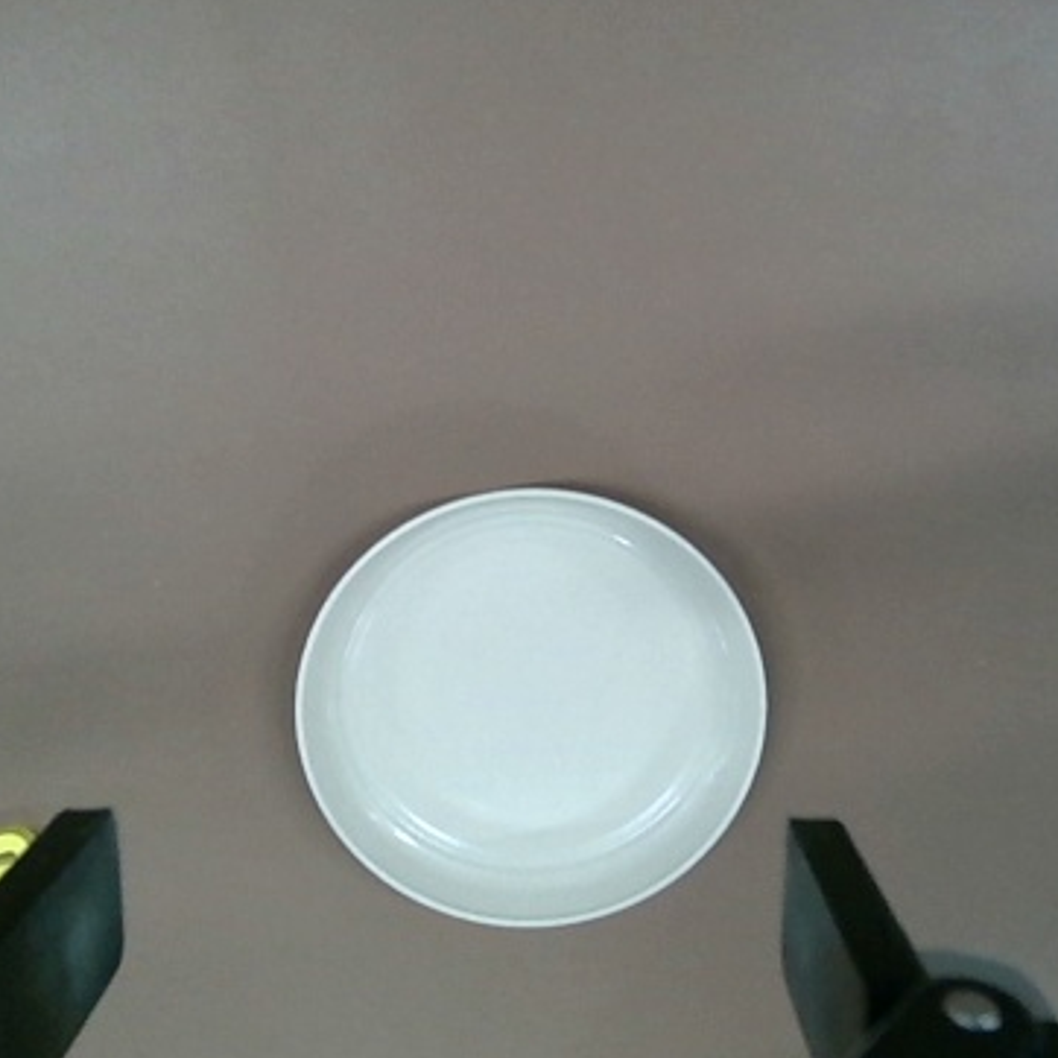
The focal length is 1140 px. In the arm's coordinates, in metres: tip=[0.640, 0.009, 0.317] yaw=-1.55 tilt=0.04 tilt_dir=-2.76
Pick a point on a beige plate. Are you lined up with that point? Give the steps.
Beige plate: at (530, 702)
Where the gripper would land: (491, 454)
Error right in the image ≈ 0.015 m
Error up in the image ≈ -0.111 m
Image right, in the arm's axes = (cos(yaw), sin(yaw)) = (cos(-1.55), sin(-1.55)) = (0.021, -1.000)
Image up, in the arm's axes = (-sin(yaw), cos(yaw)) = (1.000, 0.021)
Move = error right × image right + error up × image up = 0.015 × (0.021, -1.000) + (-0.111) × (1.000, 0.021) = (-0.111, -0.017) m
New position = tip + move = (0.640, 0.009) + (-0.111, -0.017) = (0.529, -0.008) m
Length of the move = √((-0.111)² + (-0.017)²) = 0.112 m
Lined up (within 0.02 m)? 0.112 ≥ 0.02, so no
